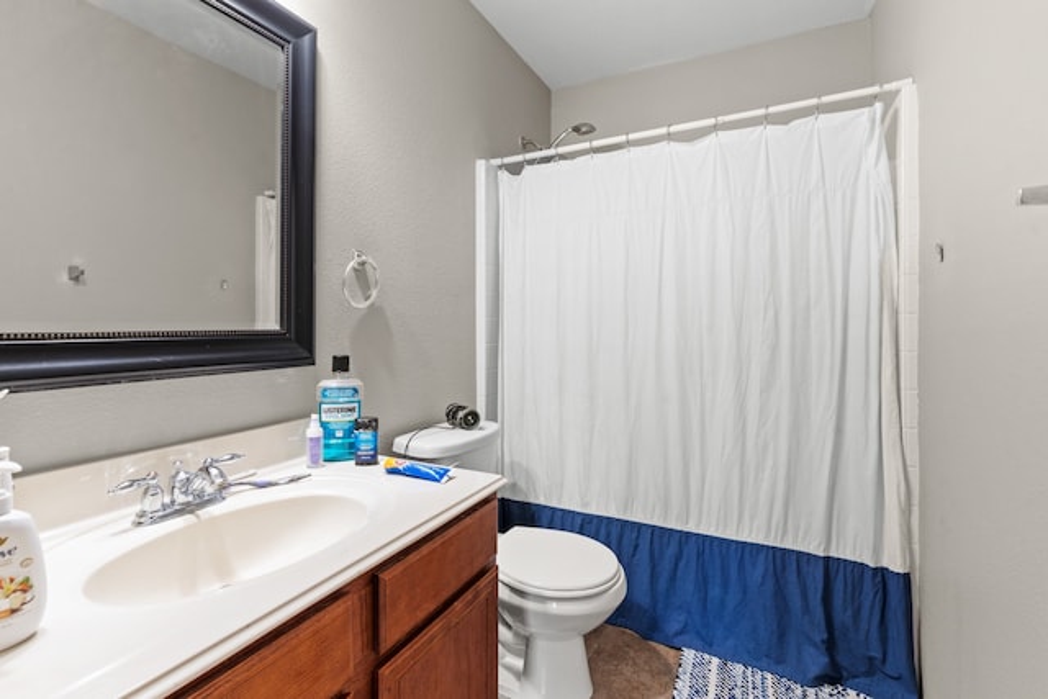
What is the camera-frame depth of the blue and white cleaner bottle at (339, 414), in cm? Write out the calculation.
Edges: (339, 354), (339, 461)
True span across the view: about 26.7 cm
Span in the image = 461 - 354 = 107 px
Focal length: about 490 px
Depth = focal length * true span / span in the image = 490 * 26.7 / 107 = 122.3 cm
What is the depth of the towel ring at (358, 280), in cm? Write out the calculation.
Edges: (360, 251), (360, 309)
True span across the view: about 17.0 cm
Span in the image = 309 - 251 = 58 px
Depth = focal length * true span / span in the image = 490 * 17.0 / 58 = 143.6 cm
